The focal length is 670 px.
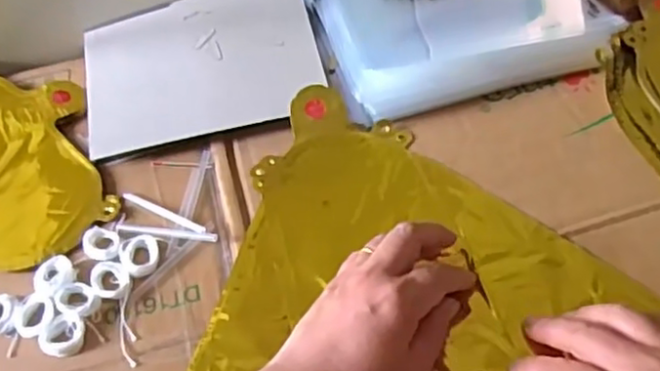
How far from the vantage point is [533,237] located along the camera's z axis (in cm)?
44.5

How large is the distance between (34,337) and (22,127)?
0.204m

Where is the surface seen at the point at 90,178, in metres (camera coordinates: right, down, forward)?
(-0.186, -0.006, 0.518)

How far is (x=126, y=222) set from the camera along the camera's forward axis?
0.490m

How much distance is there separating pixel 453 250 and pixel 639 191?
0.448 feet

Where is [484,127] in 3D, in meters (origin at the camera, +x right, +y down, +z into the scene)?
(0.121, -0.045, 0.520)

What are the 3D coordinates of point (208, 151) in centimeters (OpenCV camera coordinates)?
(-9.7, -2.7, 53.1)

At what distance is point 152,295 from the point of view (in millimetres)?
449

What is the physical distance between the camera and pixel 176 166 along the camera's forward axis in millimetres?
524

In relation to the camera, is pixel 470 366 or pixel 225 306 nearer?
pixel 470 366

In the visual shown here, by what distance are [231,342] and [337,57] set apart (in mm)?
262

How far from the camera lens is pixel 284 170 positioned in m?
0.501

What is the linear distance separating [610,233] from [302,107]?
0.242 metres

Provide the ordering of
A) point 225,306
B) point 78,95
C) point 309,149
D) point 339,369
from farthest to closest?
point 78,95
point 309,149
point 225,306
point 339,369

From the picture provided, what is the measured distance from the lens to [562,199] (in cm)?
46.6

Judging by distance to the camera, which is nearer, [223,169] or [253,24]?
[223,169]

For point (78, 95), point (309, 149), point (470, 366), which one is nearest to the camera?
point (470, 366)

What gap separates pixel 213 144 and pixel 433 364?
0.253 meters

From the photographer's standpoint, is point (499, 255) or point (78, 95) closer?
point (499, 255)

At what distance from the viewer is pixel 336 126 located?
51.7cm

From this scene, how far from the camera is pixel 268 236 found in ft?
1.531

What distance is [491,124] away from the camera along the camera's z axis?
52.0 cm

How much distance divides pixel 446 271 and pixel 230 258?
154 millimetres
